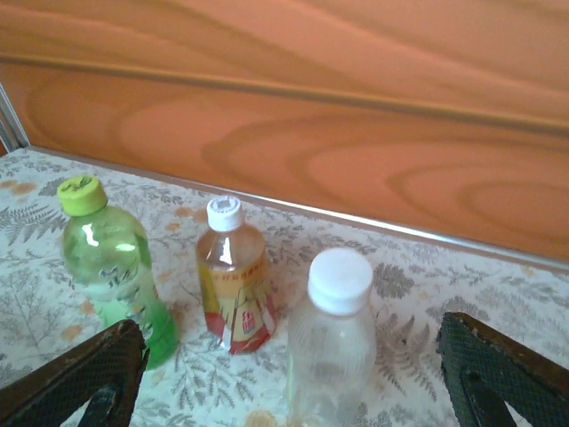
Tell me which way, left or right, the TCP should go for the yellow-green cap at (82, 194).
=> left
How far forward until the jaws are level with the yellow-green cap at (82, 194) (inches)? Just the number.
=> 6.0
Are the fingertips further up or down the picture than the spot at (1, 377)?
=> up
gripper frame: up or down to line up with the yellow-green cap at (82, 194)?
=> down
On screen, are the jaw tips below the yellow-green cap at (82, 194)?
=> yes
